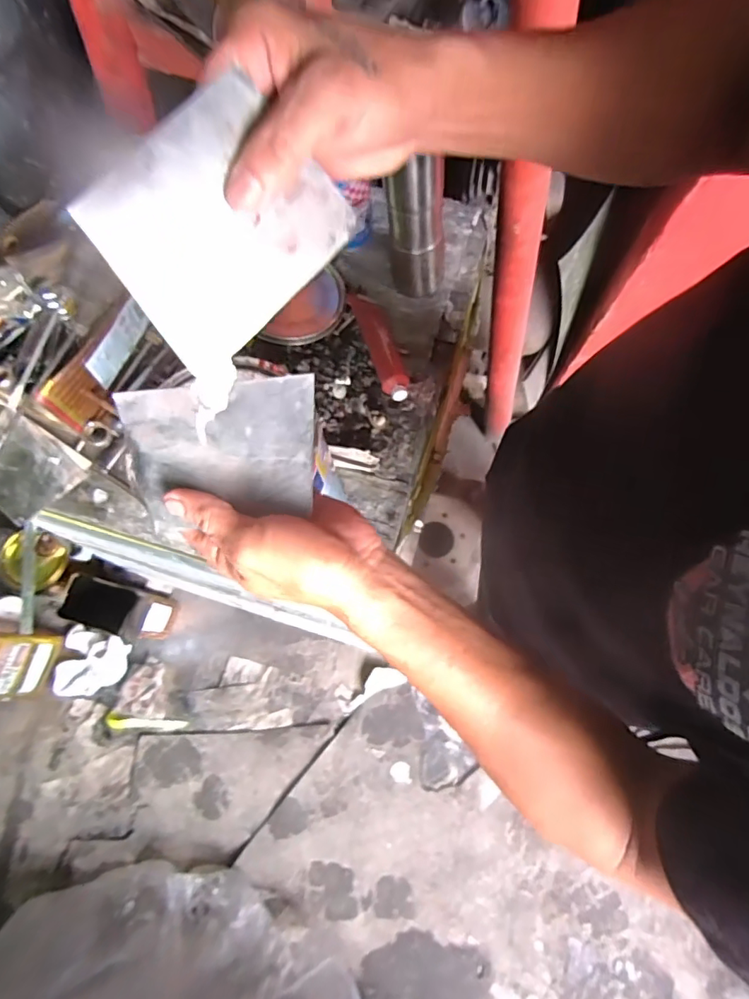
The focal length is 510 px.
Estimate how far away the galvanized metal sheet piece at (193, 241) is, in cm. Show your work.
Edges: (142, 311), (318, 166)
Real span: about 11.3 cm
Apparent span = sqrt((318 - 142)^2 + (311 - 166)^2) = 228 px
Distance = focal length * real span / apparent span = 510 * 11.3 / 228 = 25.3 cm
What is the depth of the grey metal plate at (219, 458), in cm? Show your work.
Edges: (117, 415), (315, 415)
Real span: about 12.6 cm
Apparent span = 315 - 117 = 198 px
Distance = focal length * real span / apparent span = 510 * 12.6 / 198 = 32.5 cm
